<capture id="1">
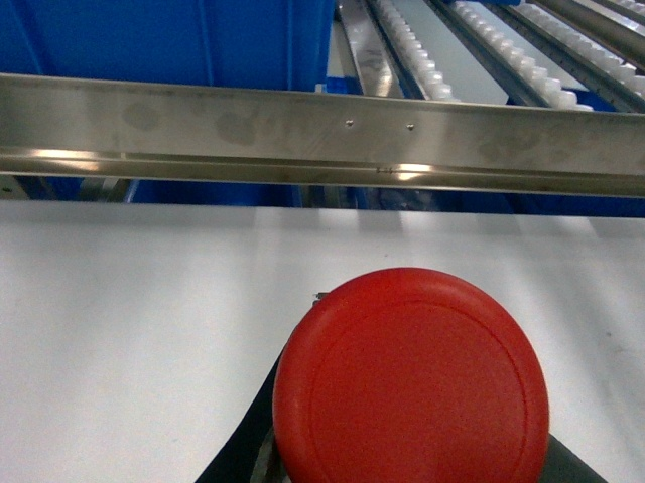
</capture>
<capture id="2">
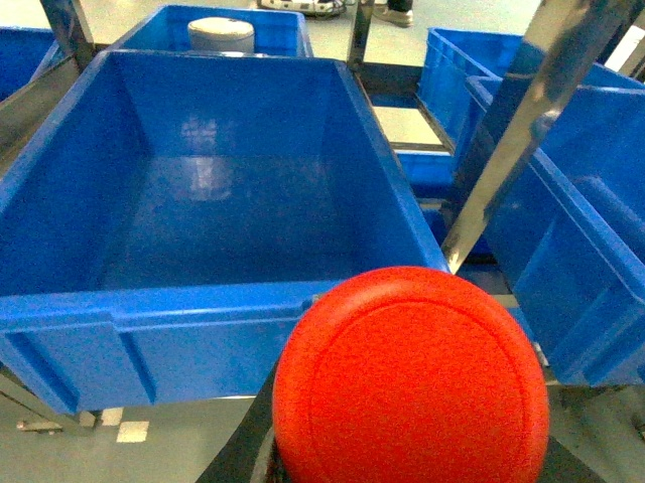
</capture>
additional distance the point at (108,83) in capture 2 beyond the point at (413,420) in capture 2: 50.4 centimetres
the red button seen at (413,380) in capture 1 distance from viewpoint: 6.2 centimetres
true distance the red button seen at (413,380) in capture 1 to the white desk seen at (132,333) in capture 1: 39.1 centimetres
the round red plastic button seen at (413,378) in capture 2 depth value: 6.1 centimetres
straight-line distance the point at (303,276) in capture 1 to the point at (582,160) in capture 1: 31.3 centimetres
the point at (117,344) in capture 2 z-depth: 29.8 centimetres
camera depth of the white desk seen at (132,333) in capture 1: 39.0 centimetres
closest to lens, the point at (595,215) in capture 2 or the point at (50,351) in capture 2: the point at (50,351) in capture 2
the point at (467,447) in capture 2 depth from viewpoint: 6.0 centimetres
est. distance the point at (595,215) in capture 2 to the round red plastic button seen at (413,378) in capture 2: 43.3 centimetres
